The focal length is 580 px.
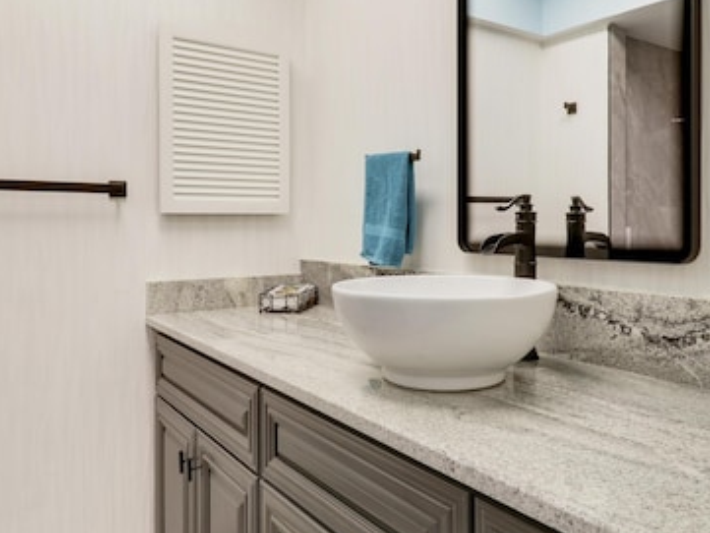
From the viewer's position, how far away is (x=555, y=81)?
4.08ft

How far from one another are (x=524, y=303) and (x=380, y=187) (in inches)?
34.4

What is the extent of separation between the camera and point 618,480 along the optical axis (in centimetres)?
64

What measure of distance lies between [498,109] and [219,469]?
109 cm

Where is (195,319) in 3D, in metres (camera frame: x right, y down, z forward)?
(-0.48, 0.16, 1.84)

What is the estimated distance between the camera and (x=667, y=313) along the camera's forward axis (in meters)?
1.04

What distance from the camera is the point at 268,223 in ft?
7.00

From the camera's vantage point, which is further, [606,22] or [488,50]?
[488,50]

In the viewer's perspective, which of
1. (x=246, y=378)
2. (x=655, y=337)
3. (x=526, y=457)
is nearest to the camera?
(x=526, y=457)

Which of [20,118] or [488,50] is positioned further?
[20,118]

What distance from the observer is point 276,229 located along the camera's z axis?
216 cm

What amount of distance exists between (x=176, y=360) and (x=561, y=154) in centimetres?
118

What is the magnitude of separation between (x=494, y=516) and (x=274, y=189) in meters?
1.58

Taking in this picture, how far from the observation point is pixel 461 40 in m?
1.45

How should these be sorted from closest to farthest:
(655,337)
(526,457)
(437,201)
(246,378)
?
(526,457), (655,337), (246,378), (437,201)

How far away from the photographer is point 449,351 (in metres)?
0.92

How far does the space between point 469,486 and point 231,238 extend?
1504 mm

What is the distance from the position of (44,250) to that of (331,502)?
4.03 ft

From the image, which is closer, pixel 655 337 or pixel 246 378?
pixel 655 337

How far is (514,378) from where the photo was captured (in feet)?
3.52

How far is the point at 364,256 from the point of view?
5.76 ft

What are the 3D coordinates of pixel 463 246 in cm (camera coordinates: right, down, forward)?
(28, -5, 151)

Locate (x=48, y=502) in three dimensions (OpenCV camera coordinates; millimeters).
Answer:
(-874, 670, 1814)
